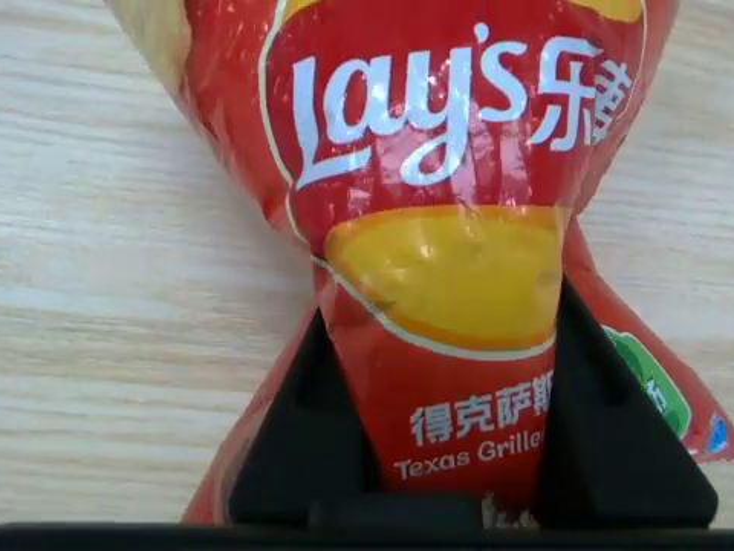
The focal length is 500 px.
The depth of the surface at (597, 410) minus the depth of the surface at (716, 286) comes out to -129 millimetres.
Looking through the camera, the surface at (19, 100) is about 207 millimetres away.
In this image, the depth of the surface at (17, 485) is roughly 189 millimetres.
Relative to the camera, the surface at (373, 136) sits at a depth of 65 millimetres.
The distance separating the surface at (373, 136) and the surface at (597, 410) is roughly 52 millimetres.
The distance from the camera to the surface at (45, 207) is 201 millimetres.
